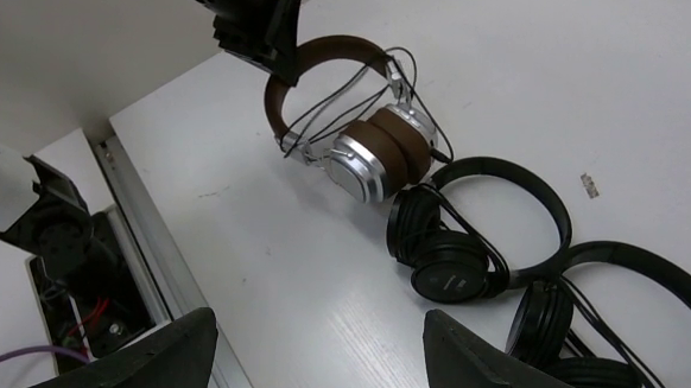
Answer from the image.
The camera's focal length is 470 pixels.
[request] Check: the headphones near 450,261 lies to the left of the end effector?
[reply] no
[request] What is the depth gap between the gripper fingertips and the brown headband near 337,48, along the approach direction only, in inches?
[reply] 15.9
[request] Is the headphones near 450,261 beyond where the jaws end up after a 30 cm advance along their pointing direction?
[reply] no
